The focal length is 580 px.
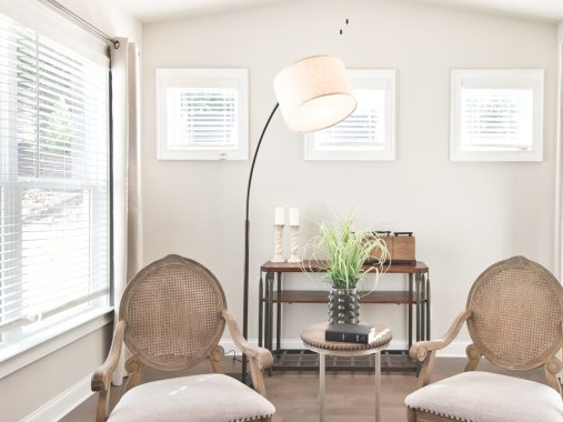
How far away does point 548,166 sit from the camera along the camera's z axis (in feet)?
14.2

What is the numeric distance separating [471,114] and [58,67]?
2923mm

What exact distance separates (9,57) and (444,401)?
2.68m

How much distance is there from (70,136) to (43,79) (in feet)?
1.30

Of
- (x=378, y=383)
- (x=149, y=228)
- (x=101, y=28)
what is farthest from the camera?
(x=149, y=228)

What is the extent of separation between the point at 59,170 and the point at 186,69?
1541 mm

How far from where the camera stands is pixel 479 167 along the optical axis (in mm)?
4417

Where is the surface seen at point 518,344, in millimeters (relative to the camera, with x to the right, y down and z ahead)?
(1136, 641, 2663)

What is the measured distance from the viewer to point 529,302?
2.67 metres

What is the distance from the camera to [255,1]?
4528 millimetres

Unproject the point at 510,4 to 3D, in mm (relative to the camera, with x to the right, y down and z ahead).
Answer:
(1696, -1525, 4104)

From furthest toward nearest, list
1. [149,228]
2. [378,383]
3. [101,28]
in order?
[149,228], [101,28], [378,383]

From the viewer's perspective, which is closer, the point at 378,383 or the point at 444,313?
the point at 378,383

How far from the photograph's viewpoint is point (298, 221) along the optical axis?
437 cm

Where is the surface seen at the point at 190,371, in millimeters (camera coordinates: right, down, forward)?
(-638, 1160, 4305)

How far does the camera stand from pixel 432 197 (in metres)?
4.48

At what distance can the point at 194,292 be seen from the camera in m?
2.92

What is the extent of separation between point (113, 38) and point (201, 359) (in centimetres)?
236

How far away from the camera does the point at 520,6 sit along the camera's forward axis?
4091 millimetres

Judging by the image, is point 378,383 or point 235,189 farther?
point 235,189

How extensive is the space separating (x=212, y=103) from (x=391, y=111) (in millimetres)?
1421

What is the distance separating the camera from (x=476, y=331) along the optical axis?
2.78m
